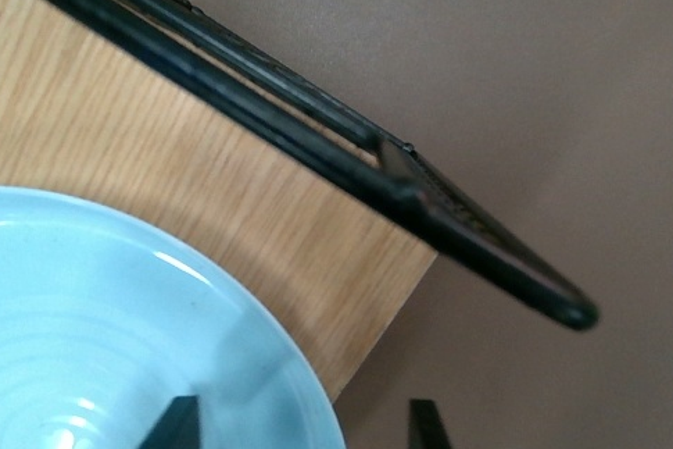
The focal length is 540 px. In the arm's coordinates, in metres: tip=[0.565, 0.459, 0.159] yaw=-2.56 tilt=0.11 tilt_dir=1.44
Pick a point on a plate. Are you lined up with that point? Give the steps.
Plate: pixel (56, 319)
Going straight down, the gripper lands at: (306, 425)
Offset right in the image ≈ -0.073 m
Offset up in the image ≈ 0.035 m
Image right, in the arm's axes = (cos(yaw), sin(yaw)) = (cos(-2.56), sin(-2.56)) = (-0.836, -0.549)
Image up, in the arm's axes = (-sin(yaw), cos(yaw)) = (0.549, -0.836)
Move = offset right × image right + offset up × image up = -0.073 × (-0.836, -0.549) + 0.035 × (0.549, -0.836) = (0.080, 0.011) m
Goal = tip + move = (0.565, 0.459) + (0.080, 0.011) = (0.645, 0.470) m
Length of the move = √(0.080² + 0.011²) = 0.081 m
Lined up (within 0.02 m)? 0.081 ≥ 0.02, so no
